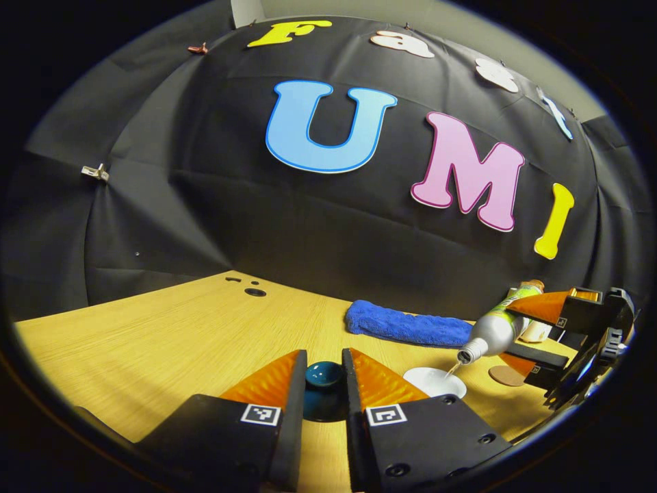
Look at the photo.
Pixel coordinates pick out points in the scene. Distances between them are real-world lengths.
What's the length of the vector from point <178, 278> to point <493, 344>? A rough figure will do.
Straight line: 72 cm.
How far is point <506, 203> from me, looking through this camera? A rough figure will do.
47 cm.
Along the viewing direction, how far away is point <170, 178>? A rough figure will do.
Estimated at 47 cm.
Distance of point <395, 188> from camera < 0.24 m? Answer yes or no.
No
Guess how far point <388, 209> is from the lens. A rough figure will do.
Roughly 52 cm.
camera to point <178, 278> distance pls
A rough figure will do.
It's about 52 cm away.
